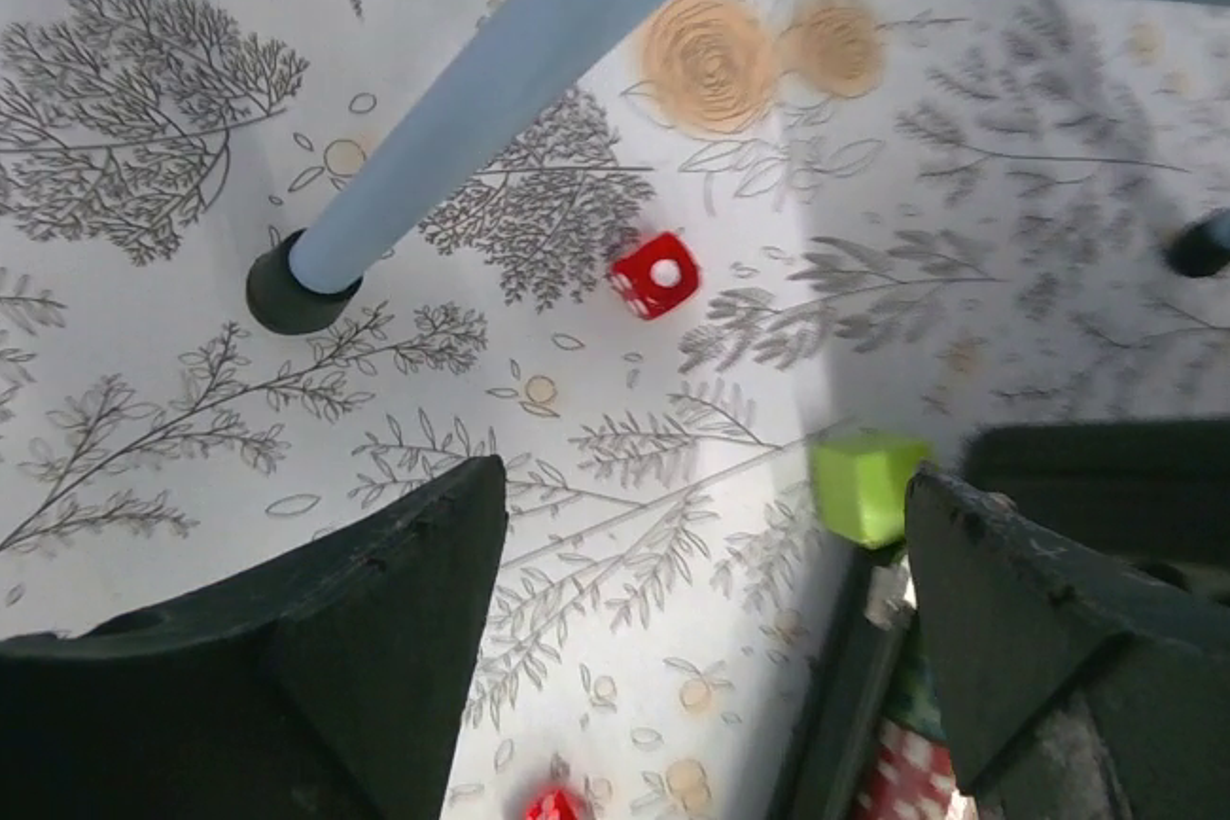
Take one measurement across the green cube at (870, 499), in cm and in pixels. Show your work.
Actual size ≈ 3.1 cm
Endpoints: (870, 434), (870, 548)
Apparent size = 548 - 434 = 114 px
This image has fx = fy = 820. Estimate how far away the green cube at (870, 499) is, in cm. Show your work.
Distance = focal length · actual size / apparent size = 820 · 3.1 / 114 = 22.3 cm
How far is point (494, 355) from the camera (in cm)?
20.6
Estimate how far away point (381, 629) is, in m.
0.09
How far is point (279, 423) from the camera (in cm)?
19.0
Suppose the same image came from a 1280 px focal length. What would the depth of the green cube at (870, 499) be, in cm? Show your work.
Distance = focal length · actual size / apparent size = 1280 · 3.1 / 114 = 34.8 cm
